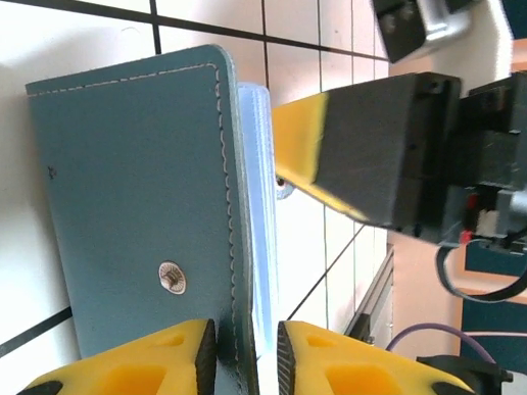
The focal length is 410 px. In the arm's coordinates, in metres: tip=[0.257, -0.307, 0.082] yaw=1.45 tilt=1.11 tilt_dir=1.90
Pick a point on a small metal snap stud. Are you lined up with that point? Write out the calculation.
Small metal snap stud: at (172, 275)
Going straight down, the gripper lands at: (230, 335)
Gap right in the picture ≈ 0.000 m
Gap up in the picture ≈ 0.012 m
Picture right, in the arm's axes = (cos(yaw), sin(yaw)) = (cos(1.45), sin(1.45)) = (0.121, 0.993)
Picture up, in the arm's axes = (-sin(yaw), cos(yaw)) = (-0.993, 0.121)
Move = gap right × picture right + gap up × picture up = 0.000 × (0.121, 0.993) + 0.012 × (-0.993, 0.121) = (-0.012, 0.001) m
Target = tip + move = (0.257, -0.307) + (-0.012, 0.001) = (0.245, -0.306) m
Distance to move = √((-0.012)² + 0.001²) = 0.012 m
Lined up (within 0.02 m)? 0.012 < 0.02, so yes
